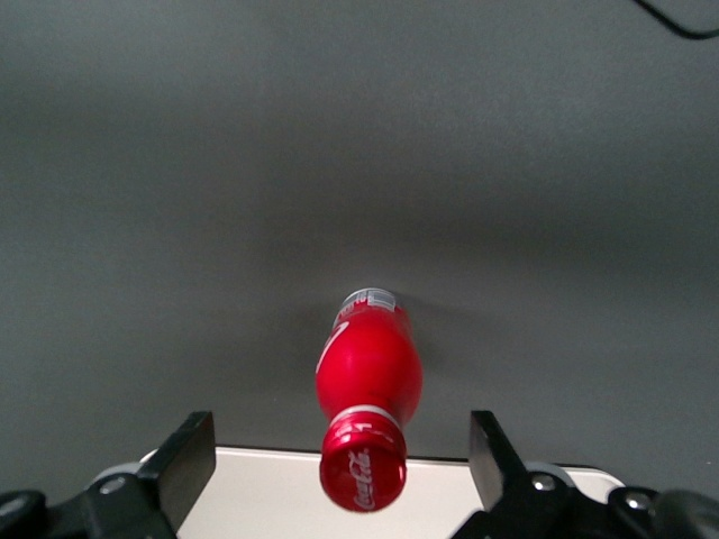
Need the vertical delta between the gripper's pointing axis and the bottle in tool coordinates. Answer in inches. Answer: Nudge it 0.4in up.
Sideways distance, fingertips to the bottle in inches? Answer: About 0.4in right, I think.
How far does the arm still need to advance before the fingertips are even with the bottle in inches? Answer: It's 0.6in.
